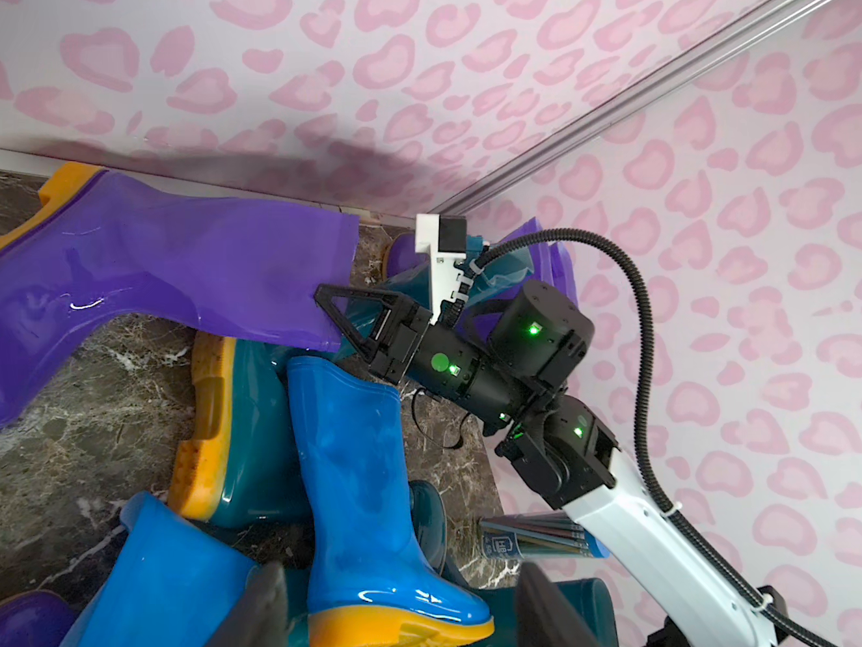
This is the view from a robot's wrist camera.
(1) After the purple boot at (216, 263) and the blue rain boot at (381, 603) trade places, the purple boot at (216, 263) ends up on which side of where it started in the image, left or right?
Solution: right
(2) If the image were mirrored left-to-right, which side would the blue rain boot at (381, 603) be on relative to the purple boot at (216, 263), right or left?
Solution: left
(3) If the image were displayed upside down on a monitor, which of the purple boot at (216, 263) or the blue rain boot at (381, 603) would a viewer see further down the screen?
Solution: the purple boot
